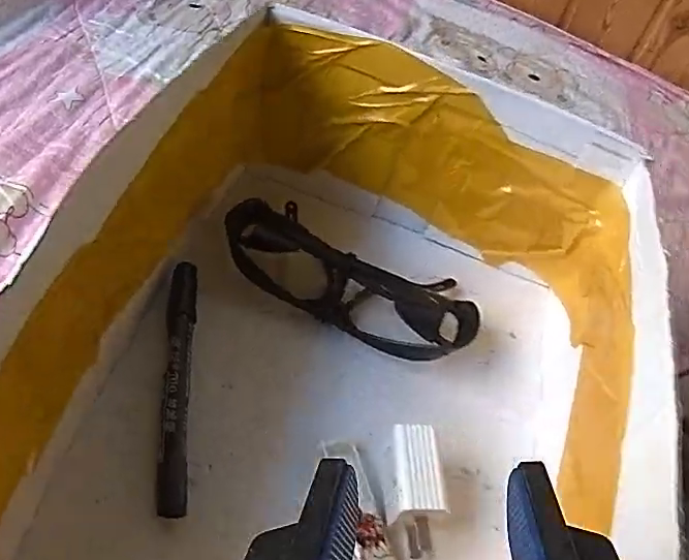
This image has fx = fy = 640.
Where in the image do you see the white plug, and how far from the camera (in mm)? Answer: column 418, row 471, 264 millimetres
